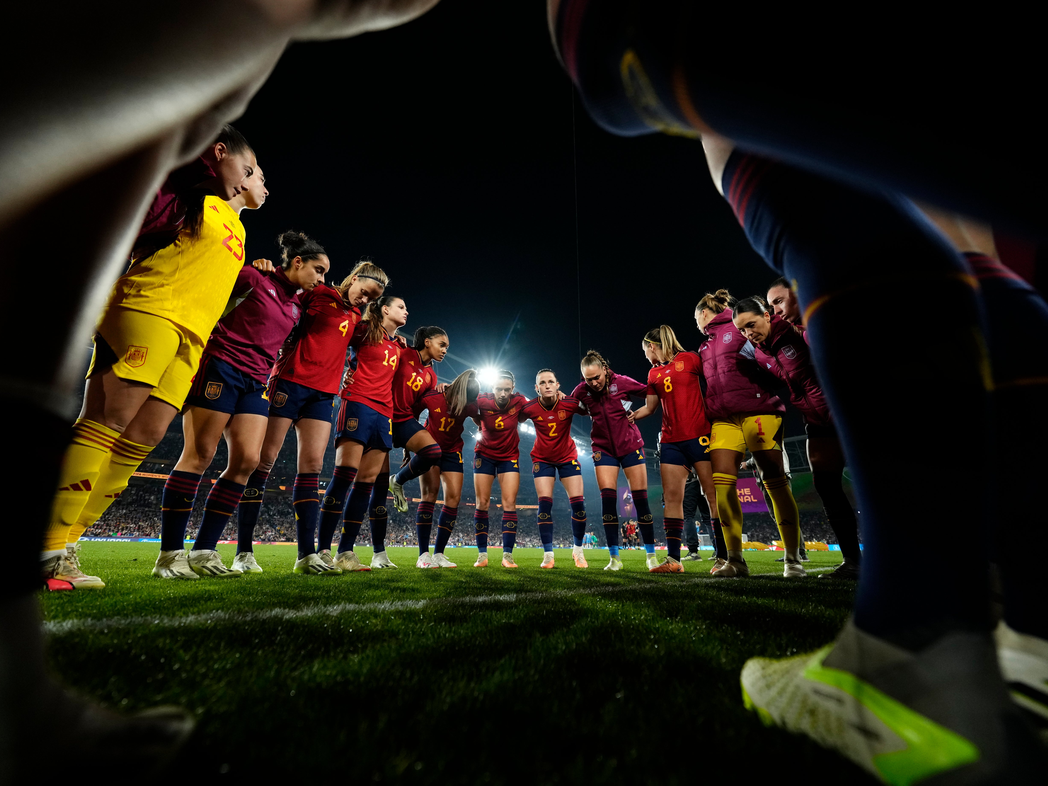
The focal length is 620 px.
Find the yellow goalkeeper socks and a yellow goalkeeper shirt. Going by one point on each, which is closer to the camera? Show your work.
Yellow goalkeeper socks: at (77, 478), depth ~ 147.9 cm
Yellow goalkeeper shirt: at (189, 273), depth ~ 173.0 cm
Comparison: 147.9 < 173.0
Closer: yellow goalkeeper socks
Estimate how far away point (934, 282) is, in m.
0.573
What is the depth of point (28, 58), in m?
0.446
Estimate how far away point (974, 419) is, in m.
0.560
